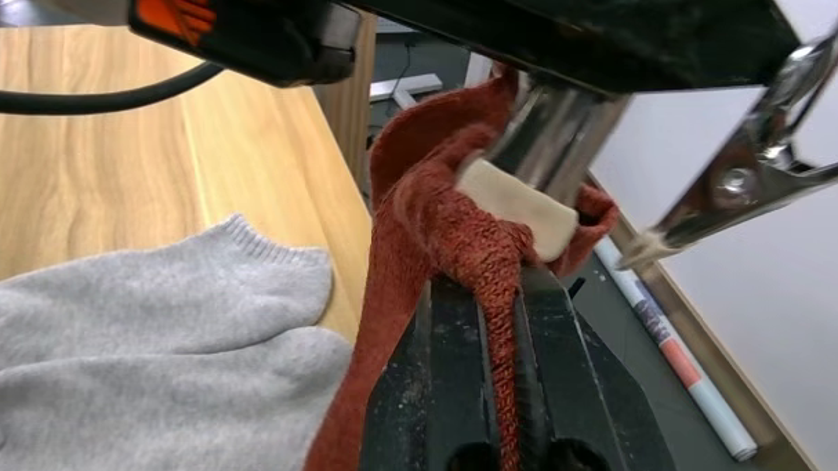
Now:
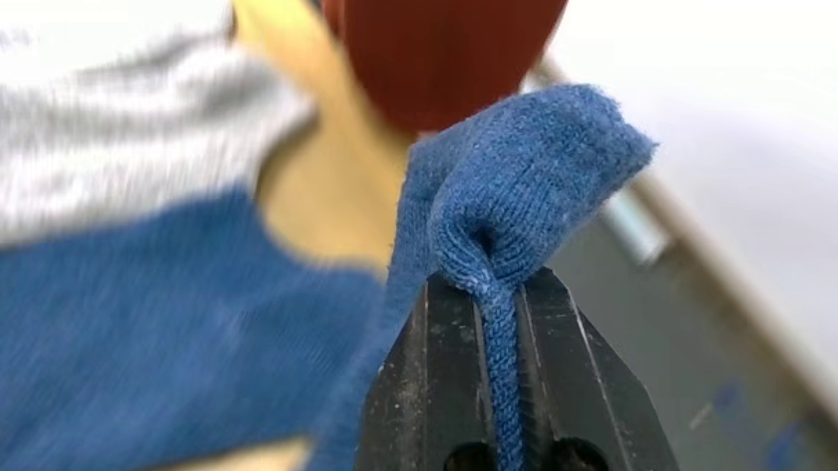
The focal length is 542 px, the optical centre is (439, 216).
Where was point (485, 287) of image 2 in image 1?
moved
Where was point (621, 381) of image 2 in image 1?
on the gripper
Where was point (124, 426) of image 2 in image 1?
out of view
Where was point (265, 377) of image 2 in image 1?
out of view
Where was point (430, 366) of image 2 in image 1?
on the gripper
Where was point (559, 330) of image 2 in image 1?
on the gripper
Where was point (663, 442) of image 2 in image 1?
on the gripper
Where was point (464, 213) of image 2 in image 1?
moved
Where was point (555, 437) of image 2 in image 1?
on the gripper
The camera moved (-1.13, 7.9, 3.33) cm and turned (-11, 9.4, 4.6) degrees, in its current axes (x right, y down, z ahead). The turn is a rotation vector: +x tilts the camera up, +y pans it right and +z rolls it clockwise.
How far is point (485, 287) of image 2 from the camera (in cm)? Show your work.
Same point in image 1: it moved, so can't triangulate
Depth by eye ~ 7.7 cm
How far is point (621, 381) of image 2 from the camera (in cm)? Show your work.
Same point in image 1: it moves with the camera, so can't triangulate
Depth by eye ~ 6.6 cm
